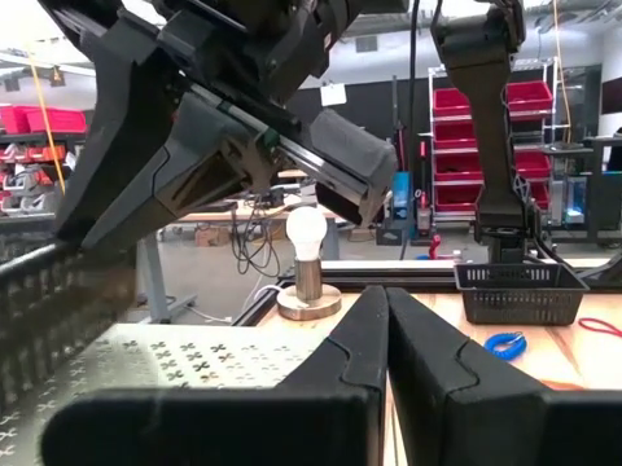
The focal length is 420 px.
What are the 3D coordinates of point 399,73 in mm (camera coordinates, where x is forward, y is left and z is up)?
(4172, -900, 1614)

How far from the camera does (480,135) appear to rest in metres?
0.513

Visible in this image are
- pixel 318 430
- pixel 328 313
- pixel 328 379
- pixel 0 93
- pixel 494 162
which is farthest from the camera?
pixel 0 93

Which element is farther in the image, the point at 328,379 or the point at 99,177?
the point at 99,177

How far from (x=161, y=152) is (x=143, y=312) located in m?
2.967

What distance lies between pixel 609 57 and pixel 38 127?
4.699m

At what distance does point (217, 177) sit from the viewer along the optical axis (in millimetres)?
181

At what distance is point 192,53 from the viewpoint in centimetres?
16.6

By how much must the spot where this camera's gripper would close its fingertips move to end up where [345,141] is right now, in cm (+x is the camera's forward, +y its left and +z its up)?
(4.6, 0.7, 5.4)

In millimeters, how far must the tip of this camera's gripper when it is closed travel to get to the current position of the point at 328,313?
504

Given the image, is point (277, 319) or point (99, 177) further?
point (277, 319)

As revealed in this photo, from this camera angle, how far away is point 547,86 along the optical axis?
11.779 feet

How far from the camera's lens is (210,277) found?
359.9cm

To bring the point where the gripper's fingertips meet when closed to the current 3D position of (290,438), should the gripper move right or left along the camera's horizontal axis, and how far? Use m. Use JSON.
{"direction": "left", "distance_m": 0.022}

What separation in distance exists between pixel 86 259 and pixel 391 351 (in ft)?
0.462

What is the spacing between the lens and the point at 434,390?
6.1 cm

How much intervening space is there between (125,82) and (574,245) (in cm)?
384.6

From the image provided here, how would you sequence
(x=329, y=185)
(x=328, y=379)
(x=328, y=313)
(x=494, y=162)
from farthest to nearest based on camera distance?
(x=328, y=313) → (x=494, y=162) → (x=329, y=185) → (x=328, y=379)

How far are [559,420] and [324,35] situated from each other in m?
0.193

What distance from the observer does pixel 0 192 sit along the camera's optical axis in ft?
8.743

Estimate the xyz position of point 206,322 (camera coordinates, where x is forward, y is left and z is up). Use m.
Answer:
(2.703, 0.650, -0.568)

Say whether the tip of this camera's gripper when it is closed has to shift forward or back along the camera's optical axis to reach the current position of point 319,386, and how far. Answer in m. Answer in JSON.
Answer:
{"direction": "back", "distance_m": 0.049}

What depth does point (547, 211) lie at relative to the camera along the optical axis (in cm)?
347.2

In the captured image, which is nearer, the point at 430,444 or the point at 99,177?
the point at 430,444

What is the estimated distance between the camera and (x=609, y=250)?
3.133 meters

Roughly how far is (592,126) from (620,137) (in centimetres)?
56.0

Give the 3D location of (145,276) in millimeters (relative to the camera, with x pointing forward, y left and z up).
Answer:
(2770, 1046, -278)
